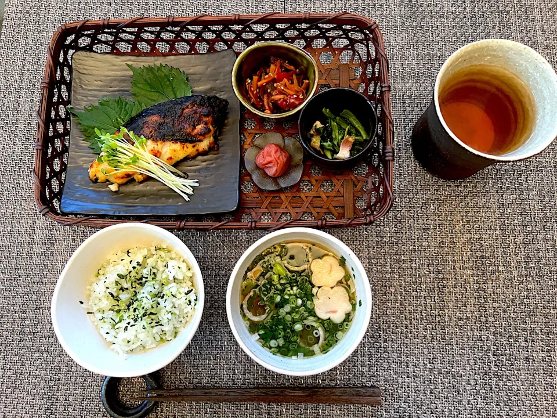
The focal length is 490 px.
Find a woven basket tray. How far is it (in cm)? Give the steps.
Position in the image: (237, 33)
Endpoints: (42, 94), (393, 132)
Size in pixels = sqrt((393 - 42)**2 + (132 - 94)**2) = 353 px
True size ~ 29.9 cm
Distance = focal length * true size / size in pixels = 490 * 29.9 / 353 = 41.5 cm
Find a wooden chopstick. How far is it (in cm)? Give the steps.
Position in the image: (266, 395)
Endpoints: (132, 395), (379, 395)
Size in pixels = 379 - 132 = 247 px
True size ~ 20.4 cm
Distance = focal length * true size / size in pixels = 490 * 20.4 / 247 = 40.5 cm
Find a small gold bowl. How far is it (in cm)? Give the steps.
Position in the image: (259, 60)
Endpoints: (232, 75), (317, 66)
Size in pixels = sqrt((317 - 232)**2 + (75 - 66)**2) = 85 px
True size ~ 7.0 cm
Distance = focal length * true size / size in pixels = 490 * 7.0 / 85 = 40.4 cm
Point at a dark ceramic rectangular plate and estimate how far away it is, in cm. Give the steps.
Position in the image: (152, 191)
Endpoints: (71, 140), (239, 142)
Size in pixels = sqrt((239 - 71)**2 + (142 - 140)**2) = 168 px
True size ~ 14.4 cm
Distance = focal length * true size / size in pixels = 490 * 14.4 / 168 = 42.0 cm
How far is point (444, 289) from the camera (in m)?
0.427
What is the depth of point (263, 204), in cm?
41.1
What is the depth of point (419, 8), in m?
0.463
